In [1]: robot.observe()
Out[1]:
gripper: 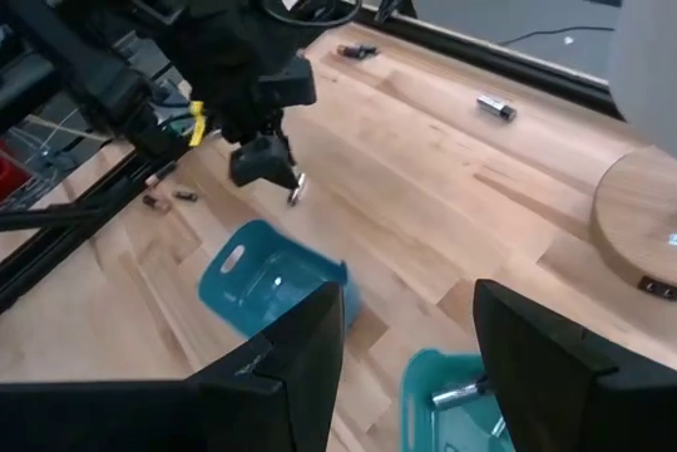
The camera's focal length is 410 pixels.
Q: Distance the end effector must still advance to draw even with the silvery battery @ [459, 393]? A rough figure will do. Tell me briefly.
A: Around 163 mm to go.
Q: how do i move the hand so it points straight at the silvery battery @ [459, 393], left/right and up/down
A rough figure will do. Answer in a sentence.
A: Shift 55 mm to the right and 185 mm down.
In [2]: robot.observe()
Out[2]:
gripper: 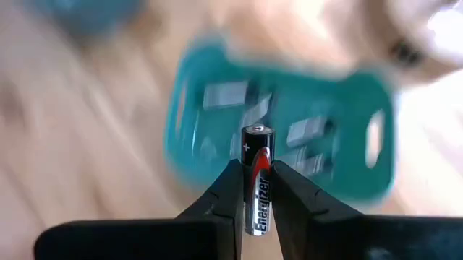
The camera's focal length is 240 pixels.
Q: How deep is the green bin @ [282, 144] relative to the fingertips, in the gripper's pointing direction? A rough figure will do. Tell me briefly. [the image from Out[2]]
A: About 94 mm.
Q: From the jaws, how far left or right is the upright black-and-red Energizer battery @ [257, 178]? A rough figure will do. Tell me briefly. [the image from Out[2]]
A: Close to 2 mm to the left.
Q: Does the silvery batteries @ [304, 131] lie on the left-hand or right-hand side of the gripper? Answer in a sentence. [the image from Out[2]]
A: For the silvery batteries @ [304, 131], it's right.
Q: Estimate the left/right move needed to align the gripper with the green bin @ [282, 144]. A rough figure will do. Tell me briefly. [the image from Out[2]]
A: Close to 30 mm to the right.
